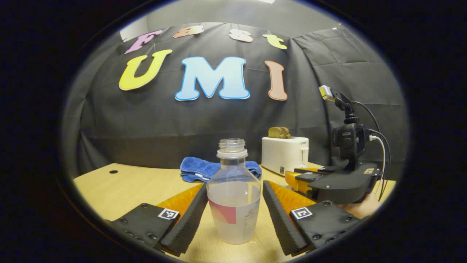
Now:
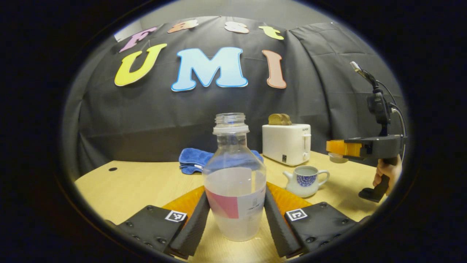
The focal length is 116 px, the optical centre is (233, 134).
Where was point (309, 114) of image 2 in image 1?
[309, 126]
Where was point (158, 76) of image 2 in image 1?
[163, 83]
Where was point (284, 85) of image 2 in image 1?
[284, 97]
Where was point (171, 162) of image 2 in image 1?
[172, 169]
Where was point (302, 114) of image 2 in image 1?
[302, 126]
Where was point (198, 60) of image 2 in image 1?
[202, 69]
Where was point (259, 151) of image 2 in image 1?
[258, 162]
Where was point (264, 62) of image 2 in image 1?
[266, 73]
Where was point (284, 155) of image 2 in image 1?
[281, 167]
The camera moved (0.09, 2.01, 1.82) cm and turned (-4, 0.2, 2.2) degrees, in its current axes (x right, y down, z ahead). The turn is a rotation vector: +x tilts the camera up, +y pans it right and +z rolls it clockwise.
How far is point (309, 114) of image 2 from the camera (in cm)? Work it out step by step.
In image 1: (309, 126)
Lens distortion: too large to triangulate
Estimated depth ≈ 60.8 cm
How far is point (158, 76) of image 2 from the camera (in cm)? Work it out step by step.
In image 1: (163, 83)
Lens distortion: too large to triangulate
Estimated depth ≈ 44.5 cm
